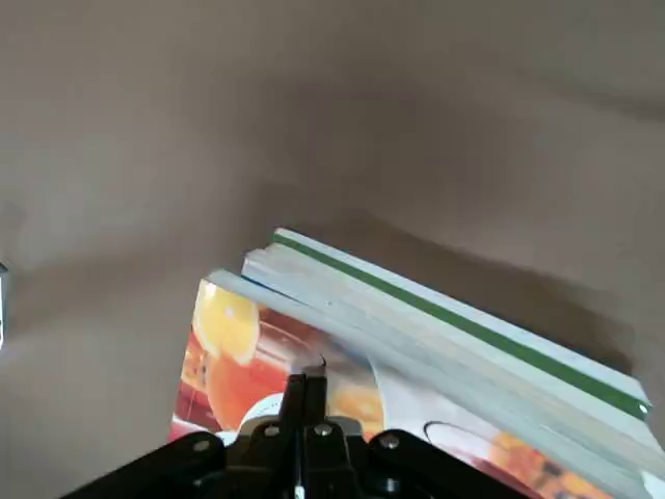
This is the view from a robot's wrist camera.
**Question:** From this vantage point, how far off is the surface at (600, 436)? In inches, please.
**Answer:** Depth: 5 inches.

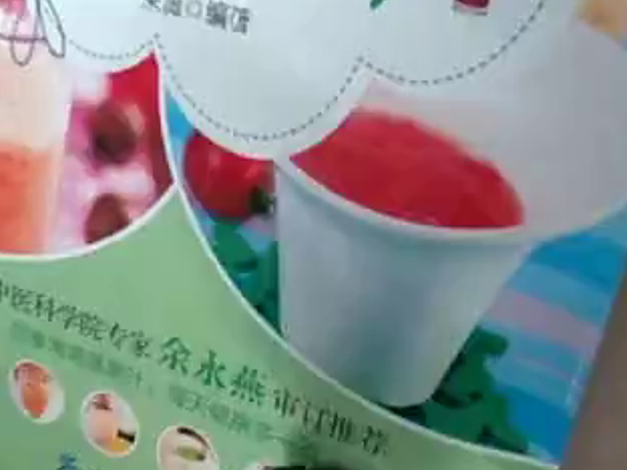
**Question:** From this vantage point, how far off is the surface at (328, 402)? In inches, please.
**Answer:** Depth: 6 inches.

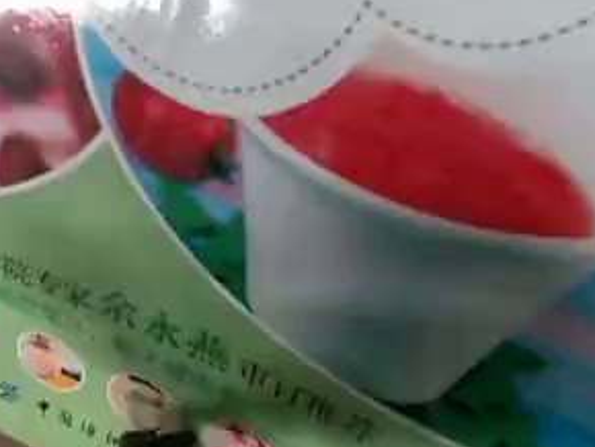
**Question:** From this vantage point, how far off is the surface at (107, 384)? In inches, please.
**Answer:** Depth: 6 inches.

